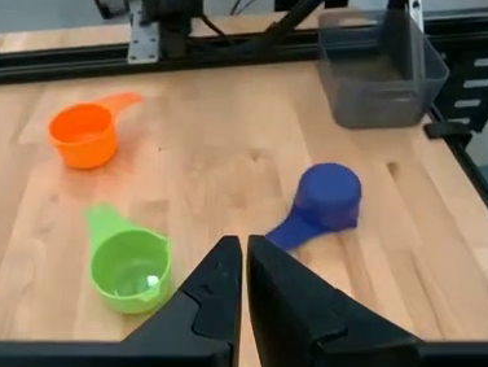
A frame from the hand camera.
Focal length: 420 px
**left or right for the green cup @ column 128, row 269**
Confirmed: left.

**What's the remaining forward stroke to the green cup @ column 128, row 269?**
Approximately 301 mm.

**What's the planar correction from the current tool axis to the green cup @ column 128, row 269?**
The gripper should go 96 mm to the left and 187 mm down.

